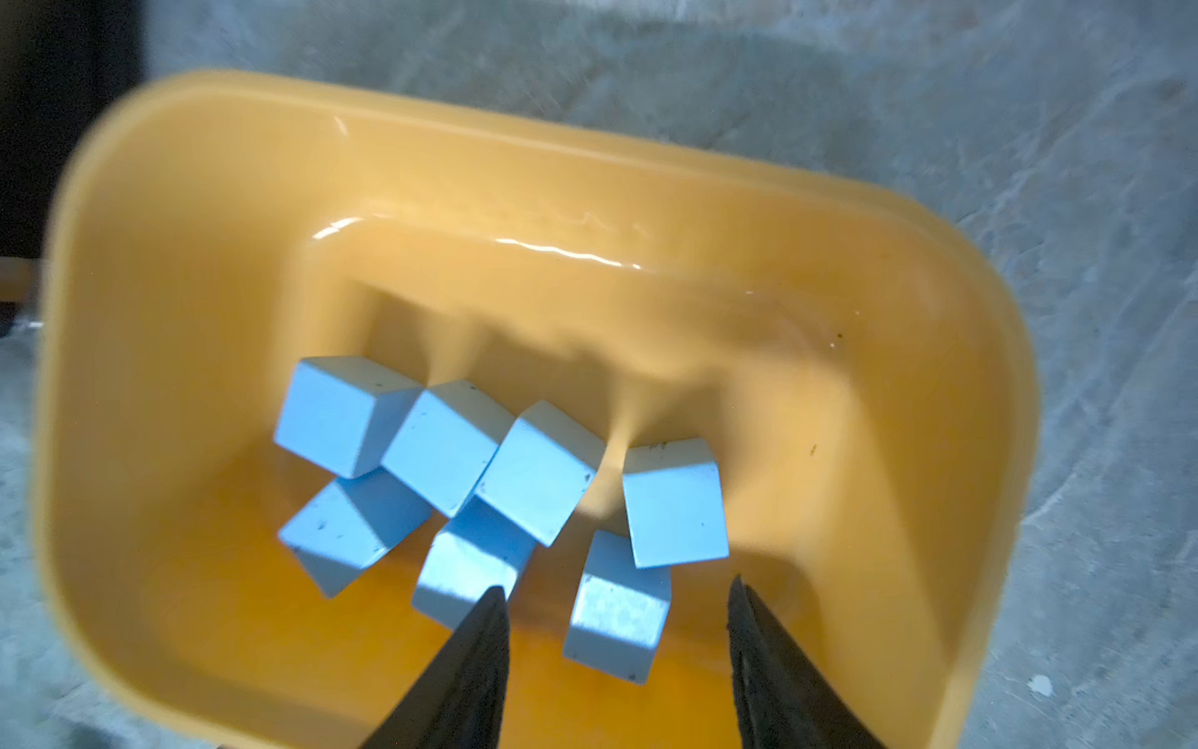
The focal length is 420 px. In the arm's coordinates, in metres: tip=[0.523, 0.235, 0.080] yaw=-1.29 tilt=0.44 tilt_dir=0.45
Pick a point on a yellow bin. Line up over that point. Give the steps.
Yellow bin: at (194, 194)
Where the gripper would land: (624, 505)
Offset right in the picture: about -0.139 m
Offset up in the picture: about 0.100 m
Picture right, in the arm's axes = (cos(yaw), sin(yaw)) = (cos(-1.29), sin(-1.29)) = (0.277, -0.961)
Picture up, in the arm's axes = (-sin(yaw), cos(yaw)) = (0.961, 0.277)
Move = offset right * picture right + offset up * picture up = -0.139 * (0.277, -0.961) + 0.100 * (0.961, 0.277) = (0.058, 0.161) m
Target = tip + move = (0.523, 0.235) + (0.058, 0.161) = (0.581, 0.396) m
Length of the move = sqrt(0.058^2 + 0.161^2) = 0.171 m
Lined up to begin with (within 0.02 m)? 0.171 >= 0.02, so no
